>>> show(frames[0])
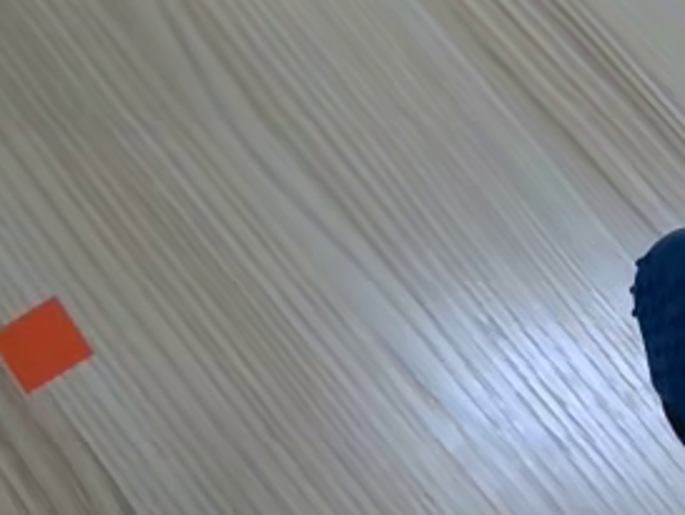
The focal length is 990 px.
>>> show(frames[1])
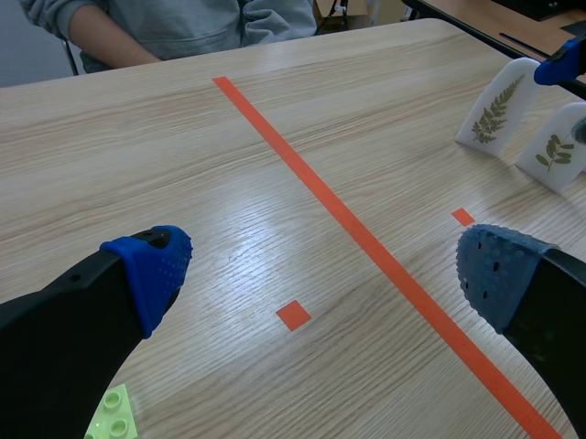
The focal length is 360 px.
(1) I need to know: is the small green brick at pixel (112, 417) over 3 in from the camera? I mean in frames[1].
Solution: yes
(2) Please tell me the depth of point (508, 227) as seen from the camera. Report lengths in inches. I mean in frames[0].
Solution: ~11.3 in
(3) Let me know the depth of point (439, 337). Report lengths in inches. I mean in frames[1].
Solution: ~11.1 in
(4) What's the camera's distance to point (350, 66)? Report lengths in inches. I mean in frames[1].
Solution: ~21.3 in
